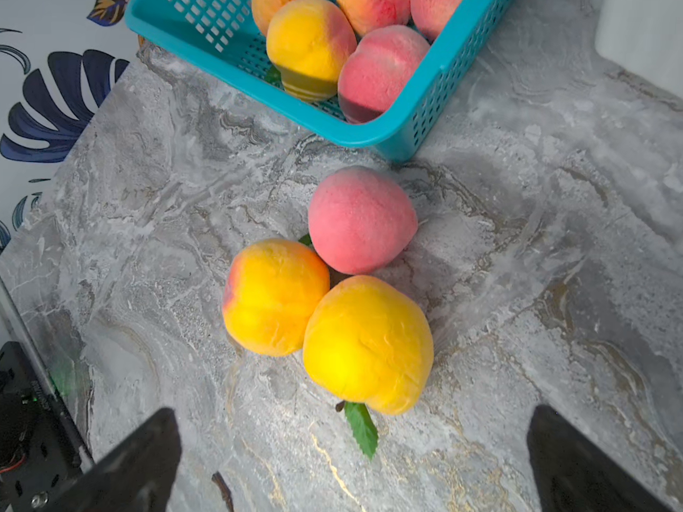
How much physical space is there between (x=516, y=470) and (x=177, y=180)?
40.9 cm

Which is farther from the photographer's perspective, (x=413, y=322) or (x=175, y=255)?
(x=175, y=255)

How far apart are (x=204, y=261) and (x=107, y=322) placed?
0.136m

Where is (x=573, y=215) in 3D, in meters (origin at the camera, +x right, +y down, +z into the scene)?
(0.160, -0.027, 0.237)

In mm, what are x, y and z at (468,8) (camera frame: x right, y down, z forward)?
(72, -132, 188)

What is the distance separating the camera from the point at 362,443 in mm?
215

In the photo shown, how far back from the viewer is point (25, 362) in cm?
43.3

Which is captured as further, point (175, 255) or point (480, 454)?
point (175, 255)

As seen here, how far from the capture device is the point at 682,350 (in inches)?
7.84

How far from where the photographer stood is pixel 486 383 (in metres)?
0.238

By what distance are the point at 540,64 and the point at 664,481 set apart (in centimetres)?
26.8

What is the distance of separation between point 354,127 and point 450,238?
4.59 inches

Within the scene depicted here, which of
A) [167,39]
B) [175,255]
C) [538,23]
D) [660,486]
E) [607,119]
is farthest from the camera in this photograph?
[175,255]

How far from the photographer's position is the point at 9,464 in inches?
15.11

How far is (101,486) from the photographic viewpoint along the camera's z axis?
2.88 inches

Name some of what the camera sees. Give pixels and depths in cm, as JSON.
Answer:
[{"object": "green leaf", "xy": [361, 428], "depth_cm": 21.7}]

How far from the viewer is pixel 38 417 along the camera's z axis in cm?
39.3

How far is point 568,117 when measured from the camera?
0.252m
